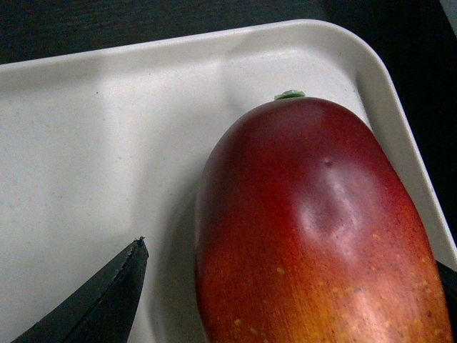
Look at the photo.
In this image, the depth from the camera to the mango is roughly 6.4cm.
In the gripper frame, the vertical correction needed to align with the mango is 2.7cm up.
